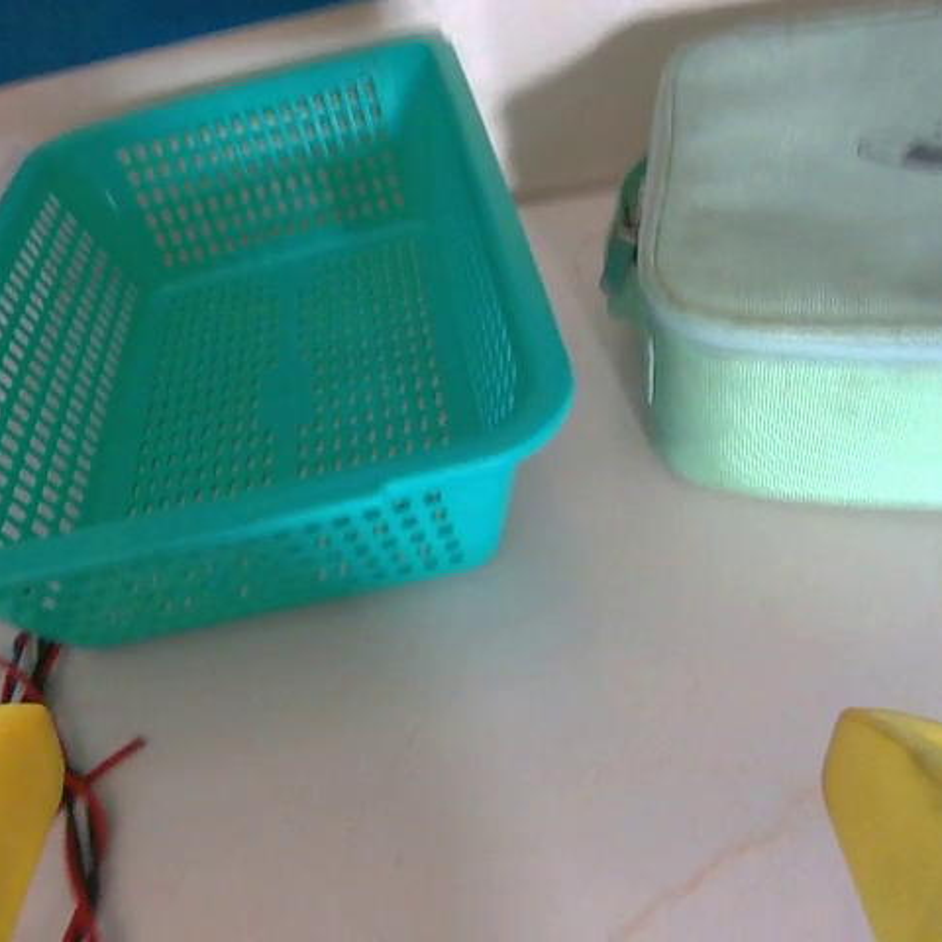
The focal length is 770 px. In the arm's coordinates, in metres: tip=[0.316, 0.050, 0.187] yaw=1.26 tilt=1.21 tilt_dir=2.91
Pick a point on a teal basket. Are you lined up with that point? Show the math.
Teal basket: pixel (242, 367)
Going straight down, the gripper lands: below the image
Error right in the image: about -0.152 m
Error up in the image: about 0.303 m
Image right, in the arm's axes = (cos(yaw), sin(yaw)) = (cos(1.26), sin(1.26)) = (0.306, 0.952)
Image up, in the arm's axes = (-sin(yaw), cos(yaw)) = (-0.952, 0.306)
Move = error right * image right + error up * image up = -0.152 * (0.306, 0.952) + 0.303 * (-0.952, 0.306) = (-0.335, -0.052) m
Goal = tip + move = (0.316, 0.050) + (-0.335, -0.052) = (-0.019, -0.002) m
Distance to move = sqrt((-0.335)^2 + (-0.052)^2) = 0.339 m
Lined up (within 0.02 m)? 0.339 >= 0.02, so no
